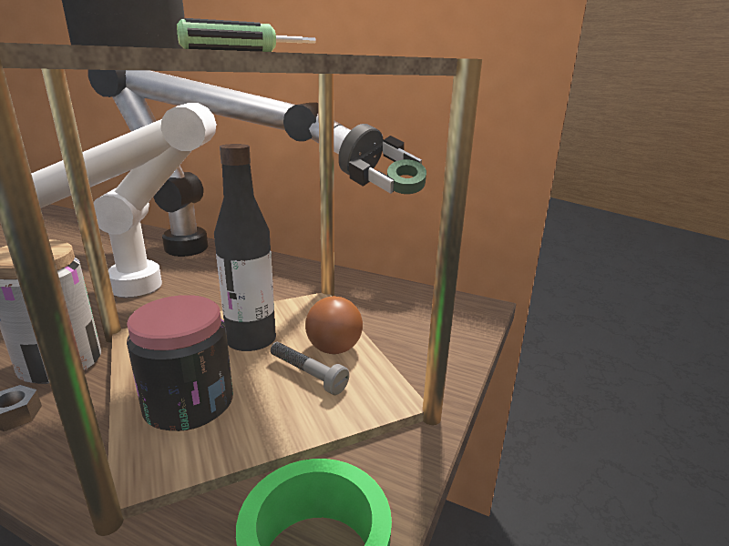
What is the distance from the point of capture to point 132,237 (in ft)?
2.196

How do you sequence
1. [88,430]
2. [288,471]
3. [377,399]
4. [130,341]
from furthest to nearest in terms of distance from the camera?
[377,399] > [130,341] > [288,471] > [88,430]

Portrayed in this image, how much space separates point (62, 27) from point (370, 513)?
129.5cm

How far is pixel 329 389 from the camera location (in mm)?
467

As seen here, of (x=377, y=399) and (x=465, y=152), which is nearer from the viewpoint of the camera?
(x=465, y=152)

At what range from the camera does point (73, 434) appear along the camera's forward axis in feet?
1.001

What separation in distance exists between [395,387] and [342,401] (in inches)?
2.40

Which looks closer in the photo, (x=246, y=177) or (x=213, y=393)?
(x=213, y=393)

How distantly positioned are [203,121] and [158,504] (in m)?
0.446

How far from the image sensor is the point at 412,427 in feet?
1.496

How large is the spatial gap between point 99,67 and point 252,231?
0.261 m

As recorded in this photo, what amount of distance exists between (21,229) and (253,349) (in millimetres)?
325

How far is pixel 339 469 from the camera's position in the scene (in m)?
0.346

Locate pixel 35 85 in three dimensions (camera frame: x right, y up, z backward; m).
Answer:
(-0.857, 0.487, -1.216)

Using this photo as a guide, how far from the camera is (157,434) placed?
0.423m

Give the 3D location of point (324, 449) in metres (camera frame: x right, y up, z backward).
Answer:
(-0.036, -0.160, -0.421)

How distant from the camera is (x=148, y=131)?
603 millimetres

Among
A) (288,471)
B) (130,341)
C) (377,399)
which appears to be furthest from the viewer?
(377,399)

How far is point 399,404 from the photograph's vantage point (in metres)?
0.469

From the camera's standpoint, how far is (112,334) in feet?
1.888

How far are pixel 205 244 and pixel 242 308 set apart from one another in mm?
381

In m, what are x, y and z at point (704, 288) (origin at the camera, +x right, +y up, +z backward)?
(1.636, -0.077, -2.247)
